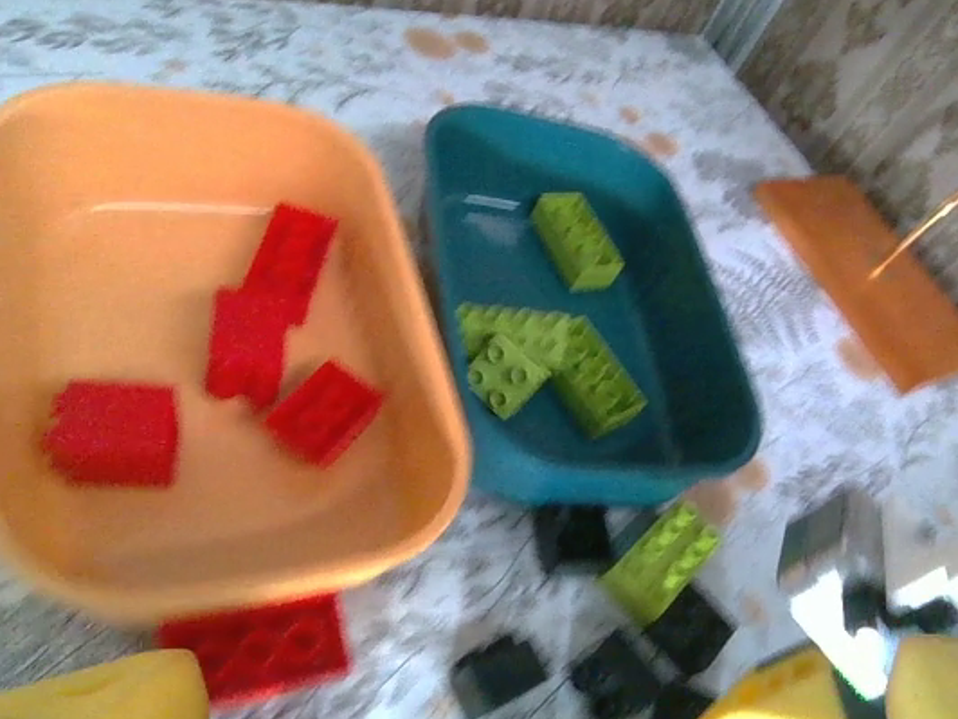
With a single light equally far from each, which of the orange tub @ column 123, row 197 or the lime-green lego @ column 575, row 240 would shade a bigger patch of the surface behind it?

the orange tub

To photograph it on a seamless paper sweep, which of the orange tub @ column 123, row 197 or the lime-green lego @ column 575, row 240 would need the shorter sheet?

the lime-green lego

